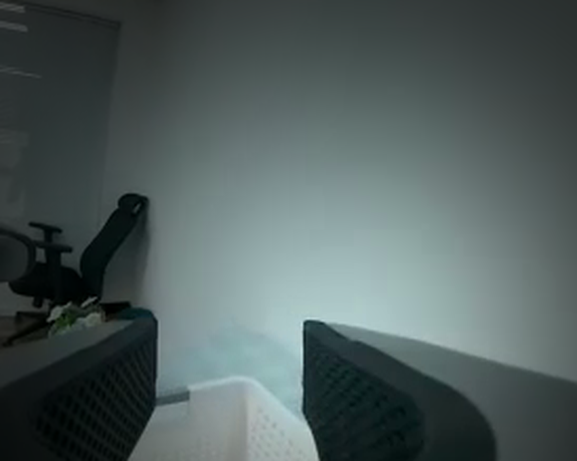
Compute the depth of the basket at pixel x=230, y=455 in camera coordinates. 0.43 metres
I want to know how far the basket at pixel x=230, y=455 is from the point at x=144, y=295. 1.78 metres
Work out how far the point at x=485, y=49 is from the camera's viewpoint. 0.47 metres
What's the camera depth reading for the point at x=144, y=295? 1.99 metres
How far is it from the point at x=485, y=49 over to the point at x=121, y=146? 2.27 metres
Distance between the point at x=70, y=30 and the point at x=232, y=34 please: 1.57 metres
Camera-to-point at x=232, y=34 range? 1.10 metres
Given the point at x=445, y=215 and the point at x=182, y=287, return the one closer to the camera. the point at x=445, y=215
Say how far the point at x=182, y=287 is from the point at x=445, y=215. 1.24 metres
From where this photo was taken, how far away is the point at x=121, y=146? 2.06 metres
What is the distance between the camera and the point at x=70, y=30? 1.63 metres
